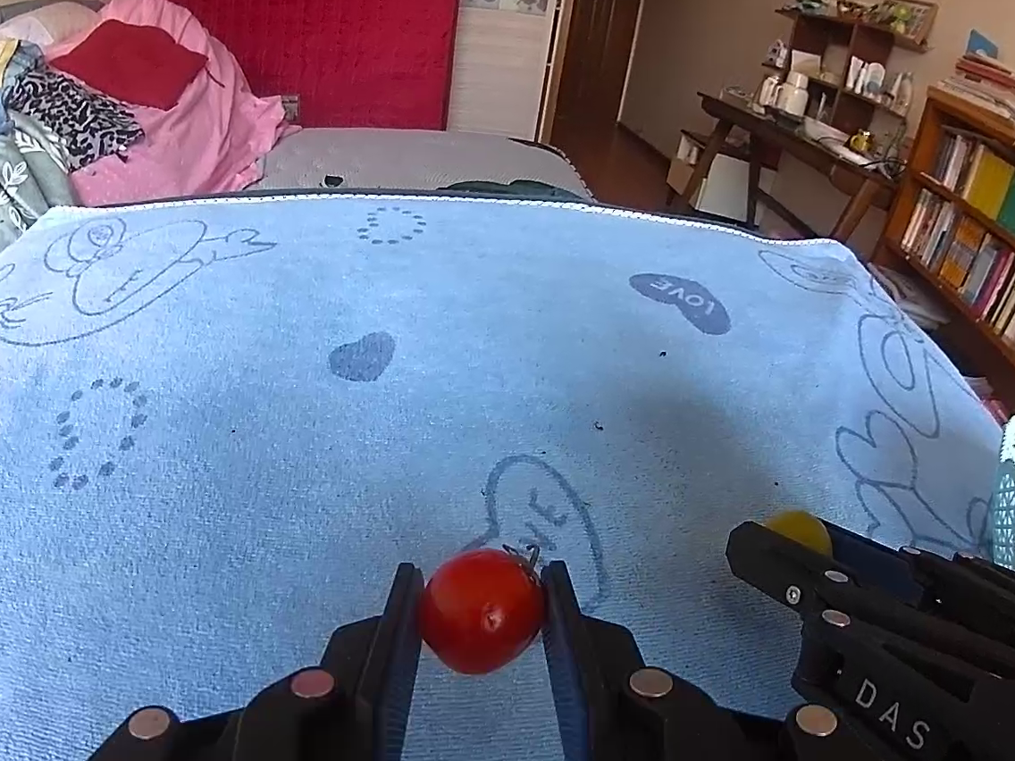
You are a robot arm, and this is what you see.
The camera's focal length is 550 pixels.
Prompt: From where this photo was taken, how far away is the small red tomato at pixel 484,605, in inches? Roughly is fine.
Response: It's about 4 inches away.

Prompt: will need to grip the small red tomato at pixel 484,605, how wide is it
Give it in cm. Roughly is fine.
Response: The small red tomato at pixel 484,605: about 3 centimeters.

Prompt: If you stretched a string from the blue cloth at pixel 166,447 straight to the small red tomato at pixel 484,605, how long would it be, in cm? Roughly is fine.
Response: Somewhere around 16 centimeters.

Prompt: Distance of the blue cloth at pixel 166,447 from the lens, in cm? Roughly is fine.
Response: I'd estimate 20 centimeters.

